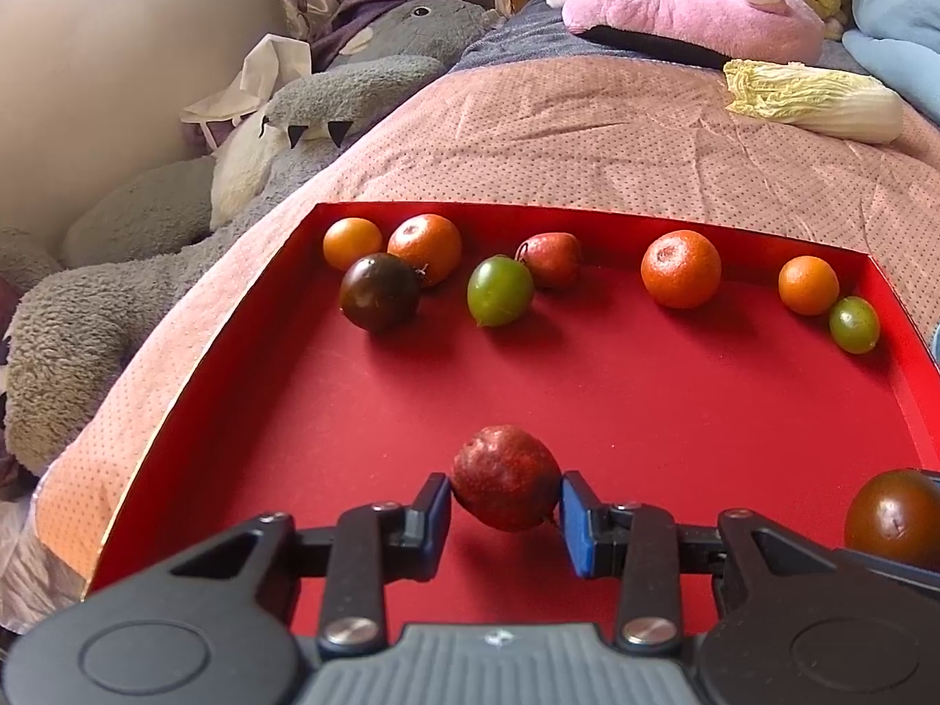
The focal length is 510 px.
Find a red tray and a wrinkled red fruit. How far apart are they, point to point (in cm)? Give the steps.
Red tray: at (734, 401), depth ≈ 21.4 cm
Wrinkled red fruit: at (506, 478), depth ≈ 14.4 cm
Offset across the image ≈ 10.5 cm
Depth offset = 21.4 - 14.4 = 7.0 cm
Straight-line distance = sqrt(offset across the image^2 + depth offset^2) = sqrt(10.5^2 + 7.0^2) = 12.6 cm
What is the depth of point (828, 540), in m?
0.165
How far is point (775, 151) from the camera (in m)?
0.388
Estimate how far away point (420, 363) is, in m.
0.230
